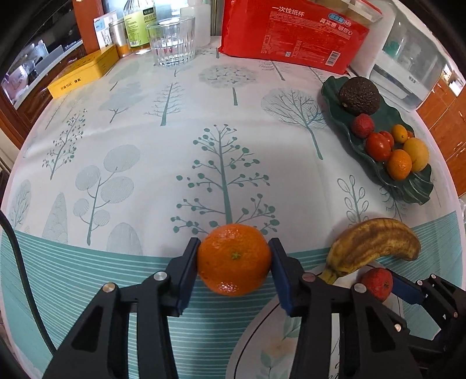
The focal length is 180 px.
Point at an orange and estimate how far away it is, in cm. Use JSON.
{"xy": [235, 255], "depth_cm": 9.3}
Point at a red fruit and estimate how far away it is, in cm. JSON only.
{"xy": [363, 124], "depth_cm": 16.2}
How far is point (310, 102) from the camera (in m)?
0.208
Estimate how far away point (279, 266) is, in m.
0.088
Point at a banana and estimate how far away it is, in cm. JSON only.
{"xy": [374, 238], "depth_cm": 10.3}
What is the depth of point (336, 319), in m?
0.106
